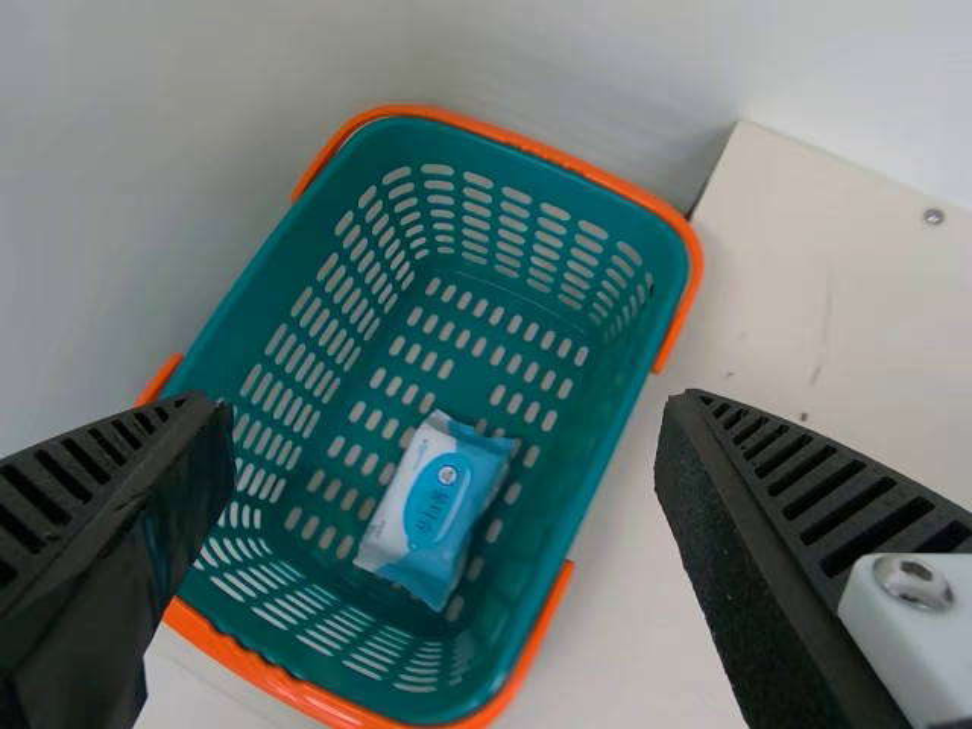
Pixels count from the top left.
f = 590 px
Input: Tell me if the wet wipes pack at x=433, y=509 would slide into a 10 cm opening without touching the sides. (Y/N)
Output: Y
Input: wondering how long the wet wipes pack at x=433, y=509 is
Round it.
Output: Approximately 14 cm
